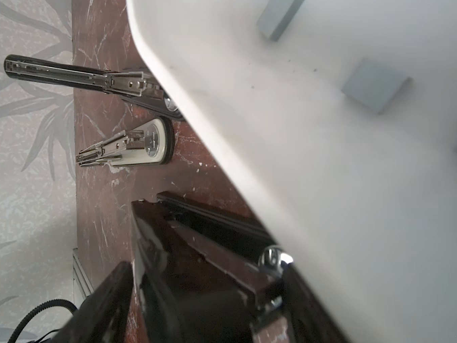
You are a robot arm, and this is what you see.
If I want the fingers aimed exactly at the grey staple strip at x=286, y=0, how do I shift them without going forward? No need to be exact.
right: 0.04 metres, up: 0.09 metres
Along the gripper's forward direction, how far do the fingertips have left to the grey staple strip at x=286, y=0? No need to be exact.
0.06 metres
